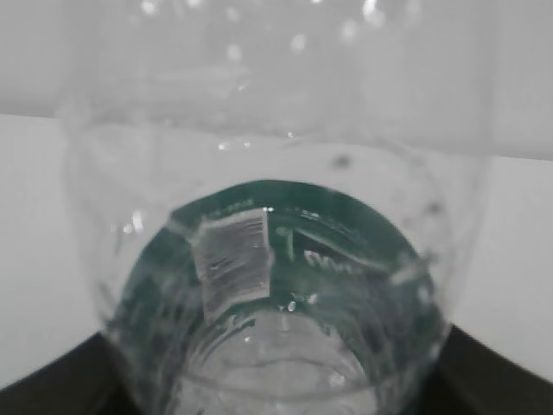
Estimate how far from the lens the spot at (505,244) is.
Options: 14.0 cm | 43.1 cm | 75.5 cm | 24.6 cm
24.6 cm
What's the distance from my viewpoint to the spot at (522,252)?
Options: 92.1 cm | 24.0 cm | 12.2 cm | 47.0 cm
24.0 cm
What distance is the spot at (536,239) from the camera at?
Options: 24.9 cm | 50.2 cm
24.9 cm
